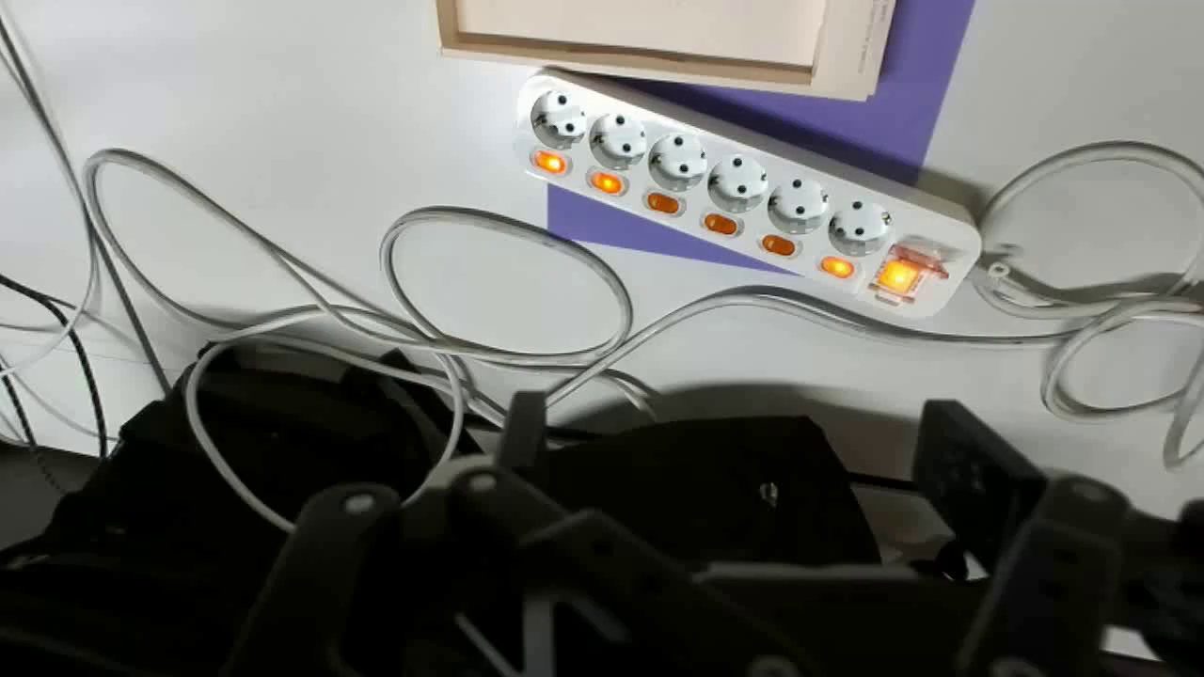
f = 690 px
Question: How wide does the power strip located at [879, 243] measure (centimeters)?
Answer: 7.6 cm

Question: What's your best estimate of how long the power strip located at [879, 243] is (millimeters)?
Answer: 313 mm

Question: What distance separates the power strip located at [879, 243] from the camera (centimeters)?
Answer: 45.9 cm

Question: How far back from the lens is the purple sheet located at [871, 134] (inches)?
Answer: 17.8 in

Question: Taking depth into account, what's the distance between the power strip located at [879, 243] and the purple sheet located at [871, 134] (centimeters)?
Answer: 7.1 cm

